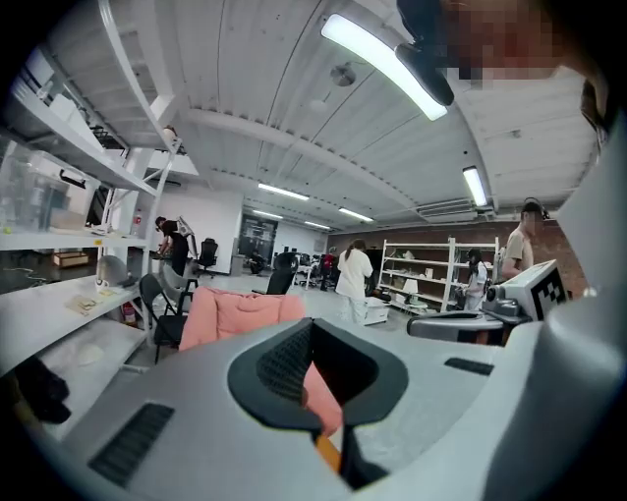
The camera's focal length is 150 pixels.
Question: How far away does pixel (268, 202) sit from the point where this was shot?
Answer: It's roughly 513.8 cm from the lens.

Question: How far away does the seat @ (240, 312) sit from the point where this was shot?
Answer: It's roughly 74.0 cm from the lens.

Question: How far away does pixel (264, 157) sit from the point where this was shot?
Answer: It's roughly 257.5 cm from the lens.

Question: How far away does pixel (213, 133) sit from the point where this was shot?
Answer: It's roughly 180.5 cm from the lens.

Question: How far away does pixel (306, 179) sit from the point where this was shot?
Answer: It's roughly 329.3 cm from the lens.

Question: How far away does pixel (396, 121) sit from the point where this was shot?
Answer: It's roughly 133.3 cm from the lens.

